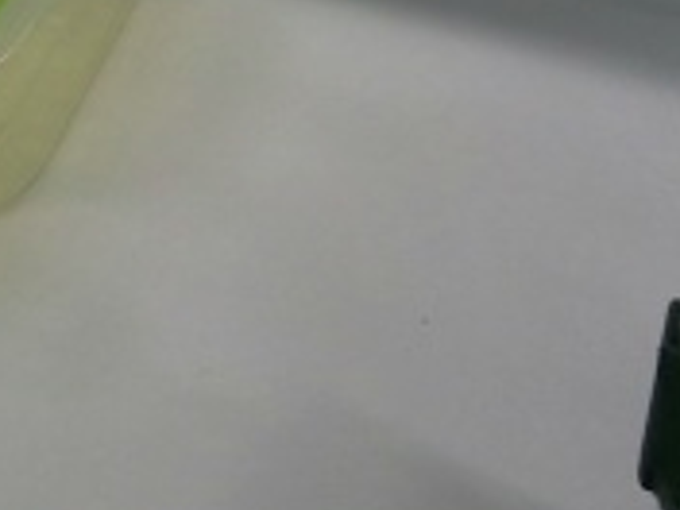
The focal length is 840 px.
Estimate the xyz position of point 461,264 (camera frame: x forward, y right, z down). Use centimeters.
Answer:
(16.0, 2.2, 0.2)

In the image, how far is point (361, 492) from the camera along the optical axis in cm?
13.7

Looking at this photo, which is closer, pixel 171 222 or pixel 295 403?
pixel 295 403

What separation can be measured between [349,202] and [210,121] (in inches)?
1.53

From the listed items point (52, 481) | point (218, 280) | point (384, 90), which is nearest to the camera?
point (52, 481)

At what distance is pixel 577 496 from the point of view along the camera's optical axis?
5.33 inches

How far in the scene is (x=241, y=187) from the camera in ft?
0.573

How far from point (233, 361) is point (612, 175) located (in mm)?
80

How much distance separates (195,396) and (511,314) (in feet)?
0.190

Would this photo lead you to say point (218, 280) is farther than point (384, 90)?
No

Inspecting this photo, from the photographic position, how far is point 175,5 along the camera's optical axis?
8.20 inches

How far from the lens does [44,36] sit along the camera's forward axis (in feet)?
0.678

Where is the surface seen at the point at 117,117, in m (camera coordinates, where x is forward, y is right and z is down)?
(0.189, -0.051, -0.032)

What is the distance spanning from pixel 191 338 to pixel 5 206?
5.7cm

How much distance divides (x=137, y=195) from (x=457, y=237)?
66 mm

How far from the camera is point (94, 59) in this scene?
0.656 ft

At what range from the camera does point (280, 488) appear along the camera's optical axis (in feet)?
0.454

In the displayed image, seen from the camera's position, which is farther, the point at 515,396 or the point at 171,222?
the point at 171,222

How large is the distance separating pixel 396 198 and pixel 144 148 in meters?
0.057

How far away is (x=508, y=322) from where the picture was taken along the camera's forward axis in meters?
0.153

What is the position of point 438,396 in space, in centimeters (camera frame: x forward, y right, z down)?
(14.6, 1.6, 2.4)

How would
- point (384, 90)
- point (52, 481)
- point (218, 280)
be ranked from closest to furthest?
point (52, 481) < point (218, 280) < point (384, 90)

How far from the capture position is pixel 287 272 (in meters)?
0.162
